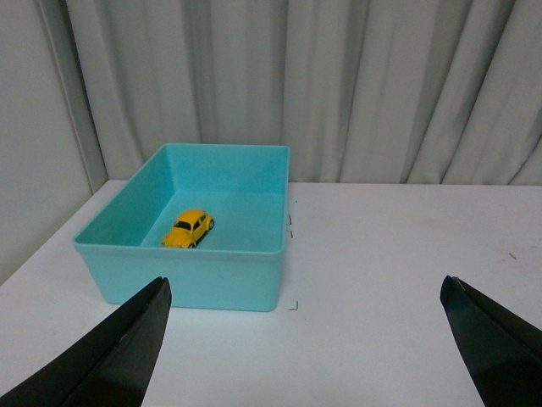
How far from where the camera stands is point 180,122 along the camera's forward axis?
24.14 inches

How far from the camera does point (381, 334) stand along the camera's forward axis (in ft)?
1.284

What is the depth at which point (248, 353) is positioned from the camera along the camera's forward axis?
14.46 inches

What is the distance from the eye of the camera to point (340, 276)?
1.555 feet

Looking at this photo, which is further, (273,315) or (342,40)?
(342,40)

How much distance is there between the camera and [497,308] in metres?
0.084

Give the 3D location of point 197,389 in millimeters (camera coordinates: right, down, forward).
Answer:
(-72, 178, 331)

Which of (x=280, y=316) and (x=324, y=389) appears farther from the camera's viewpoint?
(x=280, y=316)

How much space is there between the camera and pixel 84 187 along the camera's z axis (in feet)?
2.079

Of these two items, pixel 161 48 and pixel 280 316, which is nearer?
pixel 280 316

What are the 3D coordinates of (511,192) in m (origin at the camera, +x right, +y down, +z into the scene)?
(0.518, -0.033, 0.722)

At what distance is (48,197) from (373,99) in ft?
1.864

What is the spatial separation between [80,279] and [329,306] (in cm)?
34.2

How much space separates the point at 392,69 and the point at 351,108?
3.50 inches

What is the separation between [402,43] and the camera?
0.538 meters

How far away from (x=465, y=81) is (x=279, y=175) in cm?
35.4

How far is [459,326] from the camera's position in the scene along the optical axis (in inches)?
3.65
